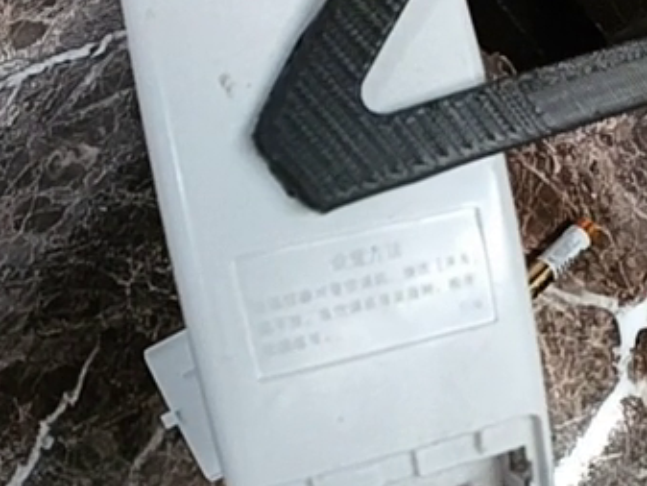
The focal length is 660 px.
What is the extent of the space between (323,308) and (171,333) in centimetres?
13.5

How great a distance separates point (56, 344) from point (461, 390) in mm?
160

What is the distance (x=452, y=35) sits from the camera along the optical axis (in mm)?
97

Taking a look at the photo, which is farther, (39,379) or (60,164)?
(60,164)

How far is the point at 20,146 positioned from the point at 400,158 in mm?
193

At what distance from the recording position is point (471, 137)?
0.294 ft

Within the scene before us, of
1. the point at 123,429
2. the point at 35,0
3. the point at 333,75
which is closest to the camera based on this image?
the point at 333,75

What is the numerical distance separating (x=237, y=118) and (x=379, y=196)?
2.3 centimetres

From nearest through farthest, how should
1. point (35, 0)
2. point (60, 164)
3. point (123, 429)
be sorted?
point (123, 429), point (60, 164), point (35, 0)

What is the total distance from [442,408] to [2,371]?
6.69 inches

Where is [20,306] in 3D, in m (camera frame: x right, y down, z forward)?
(-0.106, 0.021, 0.214)

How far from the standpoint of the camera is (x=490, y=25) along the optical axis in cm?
12.6

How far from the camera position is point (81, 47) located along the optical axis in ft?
0.816

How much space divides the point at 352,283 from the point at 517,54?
0.064 m

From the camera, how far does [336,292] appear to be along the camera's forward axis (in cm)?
9.4

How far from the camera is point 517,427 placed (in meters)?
0.101

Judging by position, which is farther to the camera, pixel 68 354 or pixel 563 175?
pixel 563 175

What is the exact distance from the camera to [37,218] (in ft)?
0.737

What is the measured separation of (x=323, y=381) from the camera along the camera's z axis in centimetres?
9.4

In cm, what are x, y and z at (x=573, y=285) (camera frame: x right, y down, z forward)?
(9.4, 1.5, 23.5)

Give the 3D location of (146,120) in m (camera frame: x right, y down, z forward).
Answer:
(-0.025, -0.018, 0.091)

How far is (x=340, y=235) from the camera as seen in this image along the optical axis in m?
0.094
